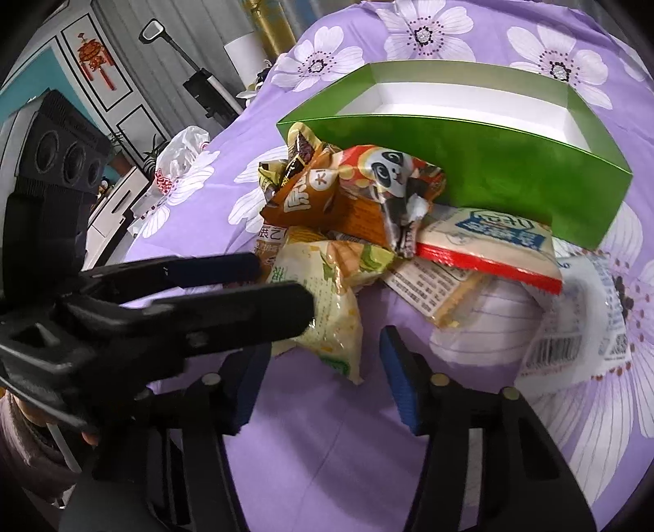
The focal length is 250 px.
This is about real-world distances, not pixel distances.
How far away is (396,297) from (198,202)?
0.28 meters

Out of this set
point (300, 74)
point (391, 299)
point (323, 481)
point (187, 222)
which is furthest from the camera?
point (300, 74)

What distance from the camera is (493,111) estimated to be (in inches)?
8.44

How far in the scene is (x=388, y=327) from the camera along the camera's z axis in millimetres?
110

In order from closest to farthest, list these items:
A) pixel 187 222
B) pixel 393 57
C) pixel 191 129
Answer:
pixel 187 222, pixel 393 57, pixel 191 129

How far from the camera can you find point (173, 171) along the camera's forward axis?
25.29 inches

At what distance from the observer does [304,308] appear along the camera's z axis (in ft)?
0.26

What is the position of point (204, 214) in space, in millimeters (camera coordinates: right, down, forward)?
(-148, -64, 271)

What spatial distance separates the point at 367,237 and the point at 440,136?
7.6 cm

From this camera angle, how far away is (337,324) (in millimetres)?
111

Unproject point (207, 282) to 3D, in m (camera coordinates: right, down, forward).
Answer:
(-0.073, 0.009, 0.138)

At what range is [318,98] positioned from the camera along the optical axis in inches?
8.34

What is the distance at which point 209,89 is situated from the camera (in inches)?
37.46

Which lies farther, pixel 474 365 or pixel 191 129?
pixel 191 129

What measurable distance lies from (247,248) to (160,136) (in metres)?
2.39

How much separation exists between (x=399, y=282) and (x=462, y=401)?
7.3cm

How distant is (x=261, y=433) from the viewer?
0.369 ft

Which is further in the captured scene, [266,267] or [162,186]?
[162,186]

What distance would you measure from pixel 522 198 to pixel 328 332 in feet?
0.46

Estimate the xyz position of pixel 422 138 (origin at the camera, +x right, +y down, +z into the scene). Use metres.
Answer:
(0.057, -0.079, 0.130)

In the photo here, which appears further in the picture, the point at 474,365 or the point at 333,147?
the point at 333,147

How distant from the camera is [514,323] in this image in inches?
4.08

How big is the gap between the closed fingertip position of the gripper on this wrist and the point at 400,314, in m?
0.04

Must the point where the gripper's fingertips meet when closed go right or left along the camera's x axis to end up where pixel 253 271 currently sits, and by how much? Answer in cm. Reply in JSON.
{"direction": "left", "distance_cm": 4.9}

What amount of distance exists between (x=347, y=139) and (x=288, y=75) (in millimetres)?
516

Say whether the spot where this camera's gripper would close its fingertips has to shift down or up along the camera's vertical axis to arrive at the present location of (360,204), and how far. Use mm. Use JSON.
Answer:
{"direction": "up", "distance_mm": 68}

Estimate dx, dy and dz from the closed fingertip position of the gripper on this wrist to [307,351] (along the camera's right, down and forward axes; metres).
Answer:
(-0.013, 0.011, 0.006)
